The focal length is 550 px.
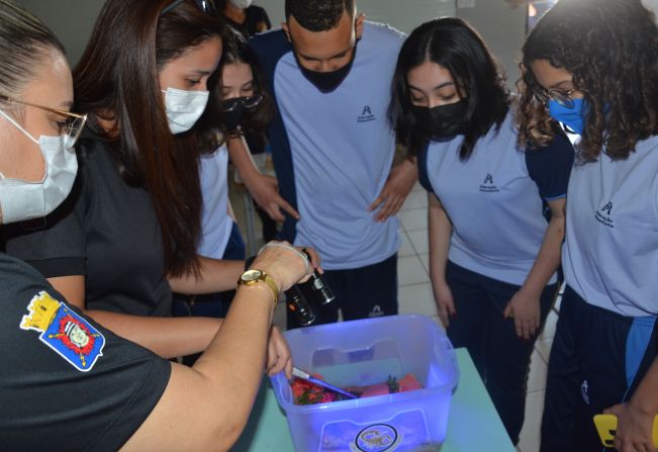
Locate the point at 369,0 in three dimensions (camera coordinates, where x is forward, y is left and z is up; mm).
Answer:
(5219, -385, 2149)

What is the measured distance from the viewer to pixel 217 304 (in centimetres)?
194

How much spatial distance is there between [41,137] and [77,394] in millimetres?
412

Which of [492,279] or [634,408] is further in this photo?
[492,279]

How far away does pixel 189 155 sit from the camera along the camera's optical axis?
1.57 meters

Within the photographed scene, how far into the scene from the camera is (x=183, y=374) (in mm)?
803

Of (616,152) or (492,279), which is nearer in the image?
(616,152)

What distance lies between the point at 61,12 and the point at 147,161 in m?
4.77

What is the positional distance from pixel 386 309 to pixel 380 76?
87cm

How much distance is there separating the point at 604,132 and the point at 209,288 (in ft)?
3.69

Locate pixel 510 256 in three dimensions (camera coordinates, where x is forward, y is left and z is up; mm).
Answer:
(1723, -573, -95)

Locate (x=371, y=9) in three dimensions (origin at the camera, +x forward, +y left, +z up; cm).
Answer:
(527, -41, 208)

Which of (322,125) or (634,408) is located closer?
(634,408)

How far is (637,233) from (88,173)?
125cm

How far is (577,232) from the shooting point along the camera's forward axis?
142 cm

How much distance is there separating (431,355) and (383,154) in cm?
81

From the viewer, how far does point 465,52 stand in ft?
5.10

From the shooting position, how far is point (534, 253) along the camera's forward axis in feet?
5.64

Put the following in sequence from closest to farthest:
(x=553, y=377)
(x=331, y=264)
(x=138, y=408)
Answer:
1. (x=138, y=408)
2. (x=553, y=377)
3. (x=331, y=264)

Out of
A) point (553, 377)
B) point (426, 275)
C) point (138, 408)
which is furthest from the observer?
point (426, 275)

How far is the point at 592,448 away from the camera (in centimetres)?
150

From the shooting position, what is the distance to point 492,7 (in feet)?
16.6

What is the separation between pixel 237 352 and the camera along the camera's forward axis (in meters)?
0.88
